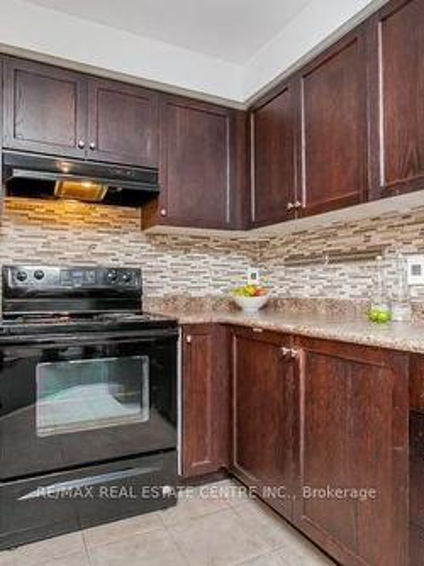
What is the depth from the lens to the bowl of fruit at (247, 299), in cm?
243.9
